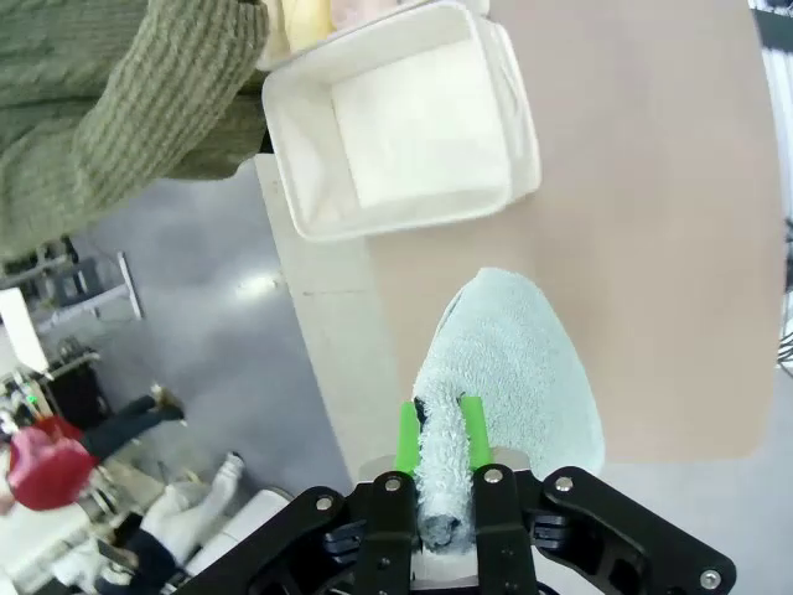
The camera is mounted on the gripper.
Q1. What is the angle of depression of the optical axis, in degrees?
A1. 54°

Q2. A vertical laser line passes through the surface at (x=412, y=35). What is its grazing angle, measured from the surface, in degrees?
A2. 4°

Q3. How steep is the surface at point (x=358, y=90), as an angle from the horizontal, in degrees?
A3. 2°

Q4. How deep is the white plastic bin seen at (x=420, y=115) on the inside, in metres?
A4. 0.136 m

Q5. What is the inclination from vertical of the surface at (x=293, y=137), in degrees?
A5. 11°

